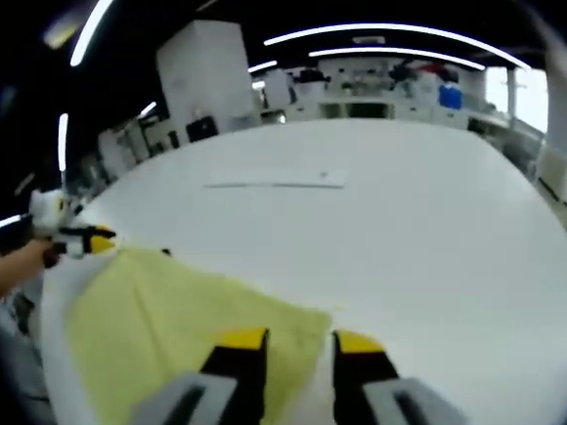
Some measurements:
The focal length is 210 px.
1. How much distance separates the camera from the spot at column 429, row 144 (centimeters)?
40.1
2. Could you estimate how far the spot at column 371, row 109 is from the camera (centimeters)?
264.1
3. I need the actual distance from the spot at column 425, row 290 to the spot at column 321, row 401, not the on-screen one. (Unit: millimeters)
113
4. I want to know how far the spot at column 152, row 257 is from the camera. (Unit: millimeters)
238
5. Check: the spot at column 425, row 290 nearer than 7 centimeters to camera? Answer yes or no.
no
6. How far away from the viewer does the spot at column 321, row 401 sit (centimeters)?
8.1
